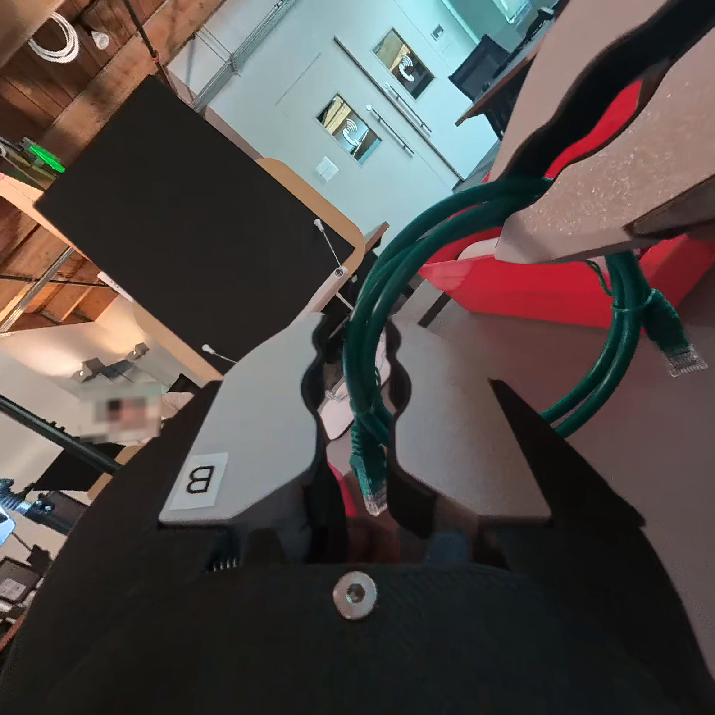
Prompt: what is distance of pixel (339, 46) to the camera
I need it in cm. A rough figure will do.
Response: roughly 433 cm

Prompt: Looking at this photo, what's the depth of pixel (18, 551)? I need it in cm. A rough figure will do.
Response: roughly 434 cm

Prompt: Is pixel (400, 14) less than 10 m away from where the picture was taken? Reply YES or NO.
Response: YES

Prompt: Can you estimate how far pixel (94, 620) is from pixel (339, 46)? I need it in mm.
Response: roughly 5765 mm

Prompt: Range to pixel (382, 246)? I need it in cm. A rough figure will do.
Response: roughly 471 cm

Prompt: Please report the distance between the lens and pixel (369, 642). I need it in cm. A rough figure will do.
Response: roughly 5 cm

